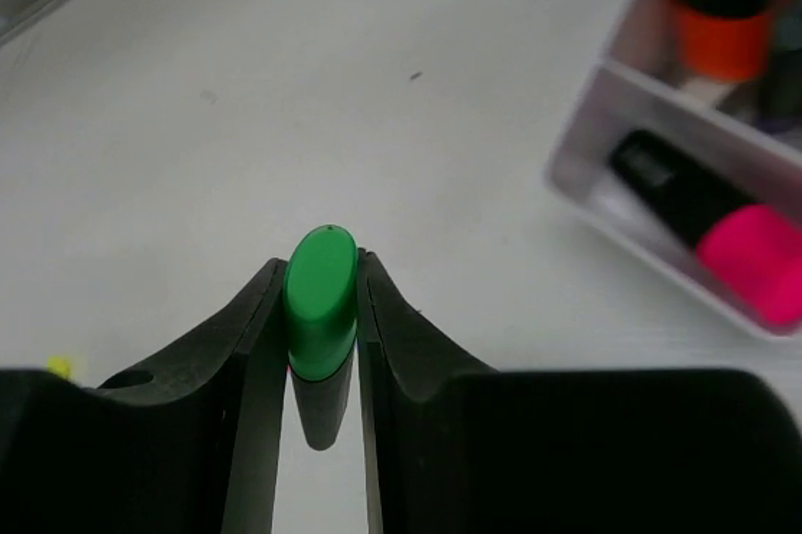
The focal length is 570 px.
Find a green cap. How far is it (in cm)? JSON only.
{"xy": [323, 261], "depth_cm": 13.3}
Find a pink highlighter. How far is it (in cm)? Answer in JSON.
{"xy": [739, 238], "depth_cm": 18.0}
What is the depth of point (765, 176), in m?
0.18
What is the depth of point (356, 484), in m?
0.33
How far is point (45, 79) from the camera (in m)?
0.61
